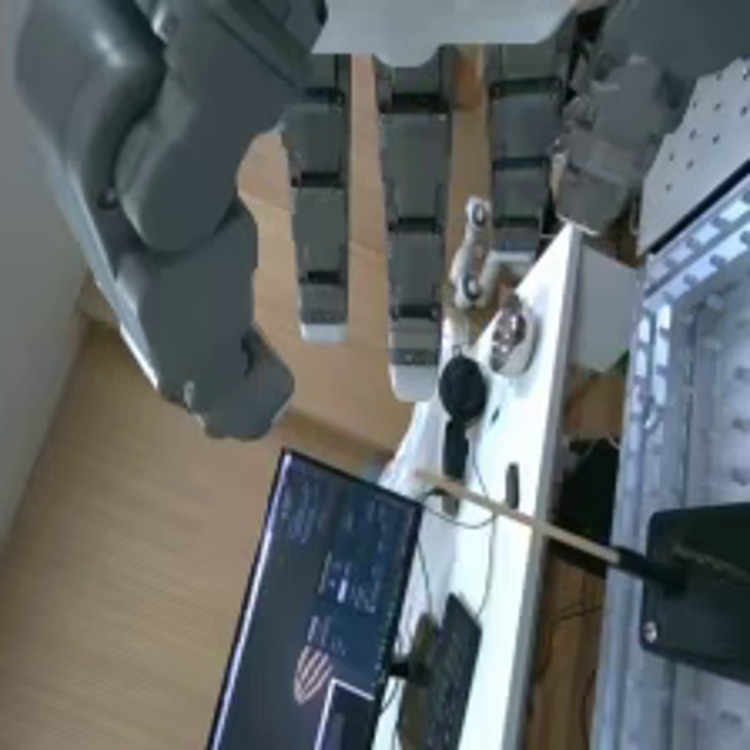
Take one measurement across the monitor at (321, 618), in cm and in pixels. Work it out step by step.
Actual size ≈ 32.2 cm
Opposite edges: (244, 599), (394, 636)
Size in the image = √((394 - 244)² + (636 - 599)²) = 154 px
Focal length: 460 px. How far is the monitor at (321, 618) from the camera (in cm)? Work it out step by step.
Distance from the camera = focal length × actual size / size in the image = 460 × 32.2 / 154 = 96.2 cm
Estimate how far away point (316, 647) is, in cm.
95.2
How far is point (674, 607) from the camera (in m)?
0.282
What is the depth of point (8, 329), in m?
2.044
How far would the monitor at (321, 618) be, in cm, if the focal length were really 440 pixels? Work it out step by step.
Distance from the camera = focal length × actual size / size in the image = 440 × 32.2 / 154 = 92.0 cm
